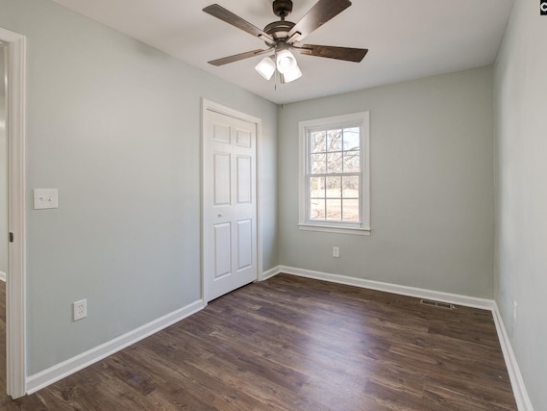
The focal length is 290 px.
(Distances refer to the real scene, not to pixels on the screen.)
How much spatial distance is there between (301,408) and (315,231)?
2.52 m

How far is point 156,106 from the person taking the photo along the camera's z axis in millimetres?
2522

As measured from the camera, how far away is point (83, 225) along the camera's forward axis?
2.03m

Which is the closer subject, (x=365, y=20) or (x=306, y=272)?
(x=365, y=20)

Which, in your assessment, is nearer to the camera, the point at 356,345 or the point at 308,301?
the point at 356,345

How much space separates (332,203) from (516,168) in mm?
2152

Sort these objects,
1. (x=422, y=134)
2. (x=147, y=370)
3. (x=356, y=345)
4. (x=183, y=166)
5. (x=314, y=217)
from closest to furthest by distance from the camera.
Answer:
(x=147, y=370), (x=356, y=345), (x=183, y=166), (x=422, y=134), (x=314, y=217)

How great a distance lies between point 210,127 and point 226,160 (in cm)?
42

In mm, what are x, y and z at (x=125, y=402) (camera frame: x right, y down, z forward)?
(-862, 1145, 1676)

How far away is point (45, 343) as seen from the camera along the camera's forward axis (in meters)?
1.84

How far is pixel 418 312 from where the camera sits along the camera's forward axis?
9.73ft

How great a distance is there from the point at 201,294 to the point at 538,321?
2564mm

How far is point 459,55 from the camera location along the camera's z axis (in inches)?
108

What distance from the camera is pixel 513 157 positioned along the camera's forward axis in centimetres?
207

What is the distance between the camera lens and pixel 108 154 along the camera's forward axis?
217 centimetres

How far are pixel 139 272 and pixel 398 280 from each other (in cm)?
281

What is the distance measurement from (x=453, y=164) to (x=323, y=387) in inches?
102

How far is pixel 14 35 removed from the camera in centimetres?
167

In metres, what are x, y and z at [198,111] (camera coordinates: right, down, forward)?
(-0.76, -0.95, 2.95)

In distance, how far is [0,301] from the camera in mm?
3123

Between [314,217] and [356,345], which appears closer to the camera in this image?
[356,345]

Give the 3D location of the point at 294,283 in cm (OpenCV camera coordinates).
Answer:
(27, 101, 383)

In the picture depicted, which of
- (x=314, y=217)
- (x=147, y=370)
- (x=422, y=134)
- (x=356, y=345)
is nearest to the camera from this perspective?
(x=147, y=370)
